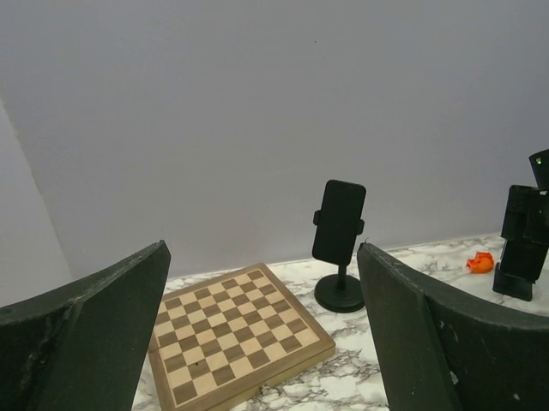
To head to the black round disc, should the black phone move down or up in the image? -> down
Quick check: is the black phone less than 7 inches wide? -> yes
